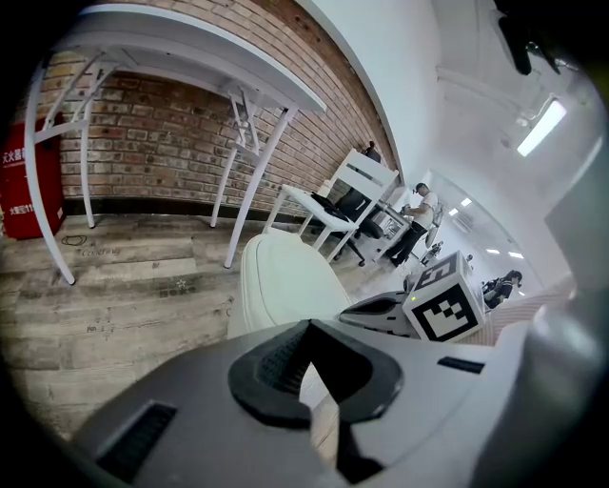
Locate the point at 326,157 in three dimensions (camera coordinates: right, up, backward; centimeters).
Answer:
(18.2, 78.7, -115.3)

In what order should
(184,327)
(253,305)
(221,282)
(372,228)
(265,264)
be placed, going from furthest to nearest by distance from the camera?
(372,228), (221,282), (184,327), (265,264), (253,305)

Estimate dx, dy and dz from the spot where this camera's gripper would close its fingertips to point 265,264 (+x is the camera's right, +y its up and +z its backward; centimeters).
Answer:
(-8.2, 2.0, -14.5)

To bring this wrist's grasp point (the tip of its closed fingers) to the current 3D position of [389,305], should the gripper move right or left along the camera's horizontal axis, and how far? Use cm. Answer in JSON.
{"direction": "right", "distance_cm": 12.3}

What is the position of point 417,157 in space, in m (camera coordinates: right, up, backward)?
(1.942, 1.552, -1.911)

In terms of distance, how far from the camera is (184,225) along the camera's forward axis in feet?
2.234

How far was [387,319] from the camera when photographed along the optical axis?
6.08 inches

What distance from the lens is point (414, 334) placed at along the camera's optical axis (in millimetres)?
116

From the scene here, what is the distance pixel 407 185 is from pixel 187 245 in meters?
3.542

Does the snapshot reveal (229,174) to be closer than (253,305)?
No

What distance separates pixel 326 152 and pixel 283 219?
2.385 ft

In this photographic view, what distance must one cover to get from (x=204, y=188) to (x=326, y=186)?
0.768 m

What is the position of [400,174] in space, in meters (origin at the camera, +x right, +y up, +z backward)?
(1.692, 1.289, -2.172)

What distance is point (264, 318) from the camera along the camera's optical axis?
178mm

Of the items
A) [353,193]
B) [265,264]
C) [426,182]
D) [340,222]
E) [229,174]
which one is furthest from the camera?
[426,182]

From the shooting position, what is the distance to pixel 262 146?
780 mm

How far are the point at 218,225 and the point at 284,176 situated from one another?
61.0 centimetres

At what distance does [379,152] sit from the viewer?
1.497m

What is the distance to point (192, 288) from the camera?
1.574ft

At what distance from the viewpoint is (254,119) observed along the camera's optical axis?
0.634 m

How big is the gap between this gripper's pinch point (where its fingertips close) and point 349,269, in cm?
131.3

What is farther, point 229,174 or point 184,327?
point 229,174

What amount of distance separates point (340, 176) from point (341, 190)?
2.431 feet

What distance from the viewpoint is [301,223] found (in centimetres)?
156.9

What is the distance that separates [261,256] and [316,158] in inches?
44.82

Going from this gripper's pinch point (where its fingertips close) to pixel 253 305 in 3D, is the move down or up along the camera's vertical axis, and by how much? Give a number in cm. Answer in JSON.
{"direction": "down", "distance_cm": 3.0}

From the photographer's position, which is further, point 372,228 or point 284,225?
point 284,225
